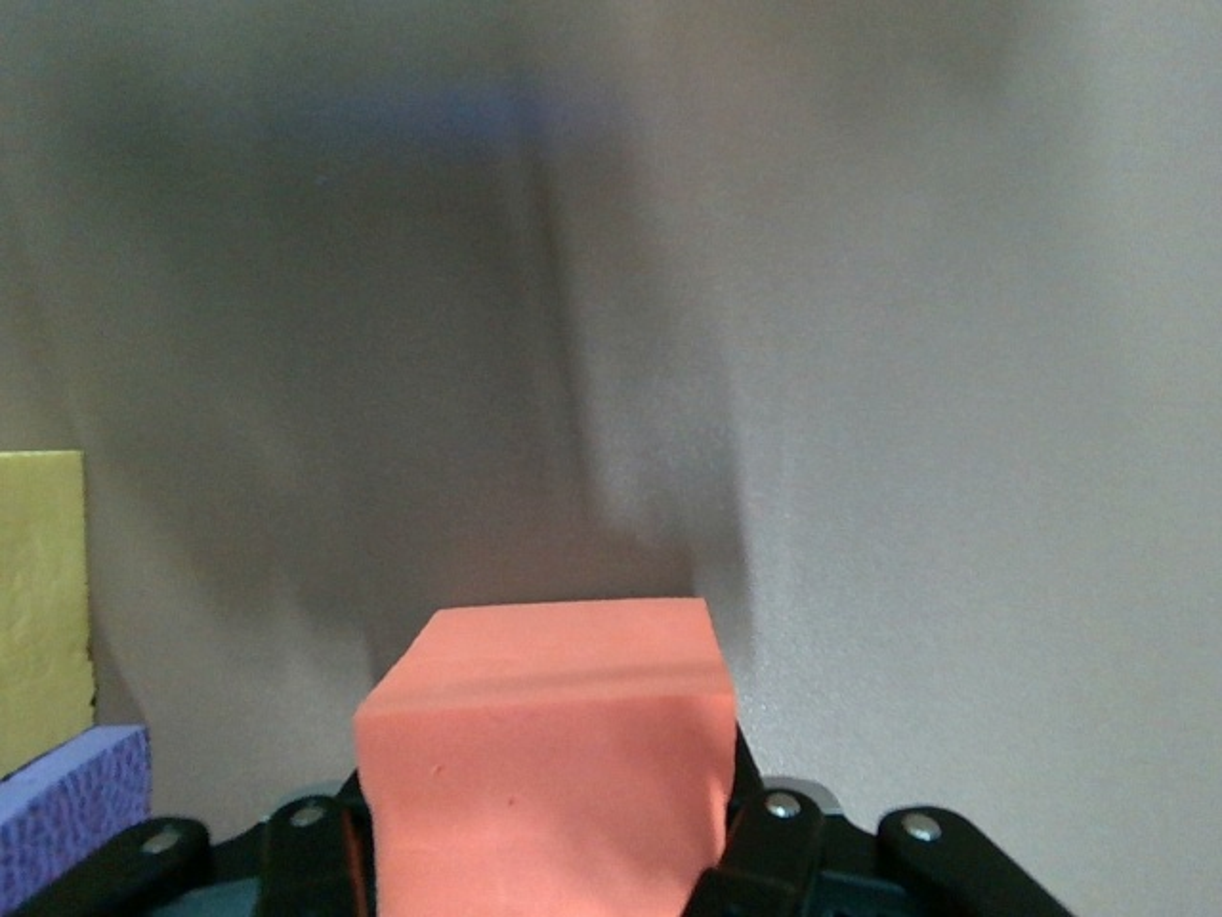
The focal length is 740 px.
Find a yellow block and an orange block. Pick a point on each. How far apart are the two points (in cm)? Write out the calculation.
Yellow block: pixel (44, 591), depth ≈ 15.6 cm
Orange block: pixel (545, 746), depth ≈ 11.1 cm
Offset across the image ≈ 11.2 cm
Depth offset = 15.6 − 11.1 = 4.5 cm
Distance = √(offset across the image² + depth offset²) = √(11.2² + 4.5²) = 12.1 cm
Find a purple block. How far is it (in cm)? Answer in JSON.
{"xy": [86, 791], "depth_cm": 15.2}
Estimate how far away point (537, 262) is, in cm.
17.4
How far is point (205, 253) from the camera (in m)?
0.169
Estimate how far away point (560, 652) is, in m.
0.135
